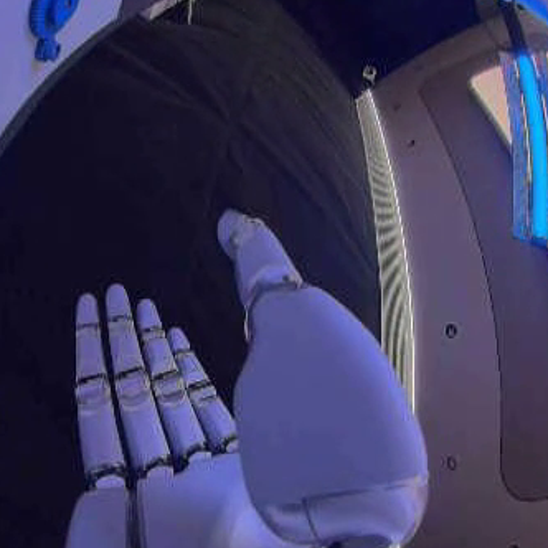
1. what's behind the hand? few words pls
a dark, fabric-like surface
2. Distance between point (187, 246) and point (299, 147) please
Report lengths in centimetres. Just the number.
77
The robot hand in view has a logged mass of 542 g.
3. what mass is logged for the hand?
The hand's logged mass is 542 g.
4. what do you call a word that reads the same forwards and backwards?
a palindrome
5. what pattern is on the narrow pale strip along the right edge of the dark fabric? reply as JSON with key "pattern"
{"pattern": "striped"}
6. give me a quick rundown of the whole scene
A pale robotic hand with jointed fingers is held open in front of a dark, fabric-like surface. A greyish panel with small round holes or fasteners is on the right, with a bright blue strip near its upper edge. A blue object is partly visible at the top left, and nothing appears to be in the hand.
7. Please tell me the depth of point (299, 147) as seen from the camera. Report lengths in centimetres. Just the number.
109
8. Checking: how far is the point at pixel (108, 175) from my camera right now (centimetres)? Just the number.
46
